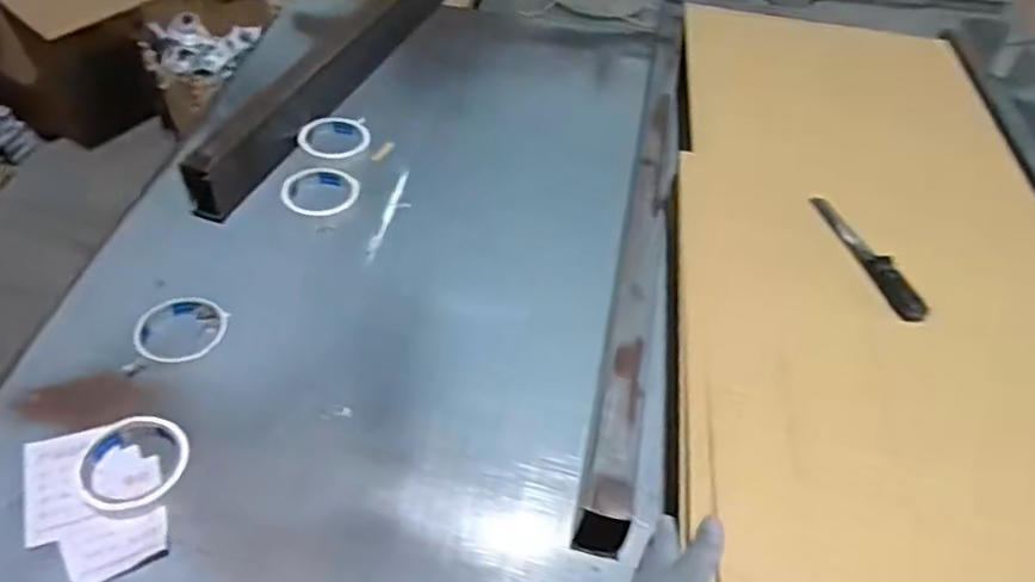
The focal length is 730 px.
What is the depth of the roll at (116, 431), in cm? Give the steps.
Endpoints: (76, 464), (187, 464)
Real size ≈ 10.1 cm
Apparent size = 187 − 76 = 111 px
Depth = focal length × real size ÷ apparent size = 730 × 10.1 ÷ 111 = 66.4 cm
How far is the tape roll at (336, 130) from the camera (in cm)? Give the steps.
Endpoints: (295, 138), (371, 138)
Real size ≈ 10.6 cm
Apparent size = 371 − 295 = 76 px
Depth = focal length × real size ÷ apparent size = 730 × 10.6 ÷ 76 = 101.8 cm
